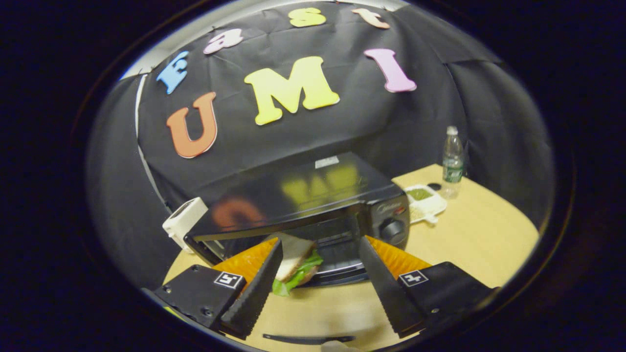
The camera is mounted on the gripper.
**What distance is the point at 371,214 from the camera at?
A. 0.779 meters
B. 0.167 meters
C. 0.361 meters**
B

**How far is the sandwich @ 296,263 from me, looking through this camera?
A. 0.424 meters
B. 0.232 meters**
B

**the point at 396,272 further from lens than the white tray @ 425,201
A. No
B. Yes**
A

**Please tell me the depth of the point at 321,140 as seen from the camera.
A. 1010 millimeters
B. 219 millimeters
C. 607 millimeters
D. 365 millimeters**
C

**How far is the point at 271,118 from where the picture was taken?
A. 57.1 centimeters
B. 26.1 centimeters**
A

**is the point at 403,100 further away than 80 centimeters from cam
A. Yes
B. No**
B

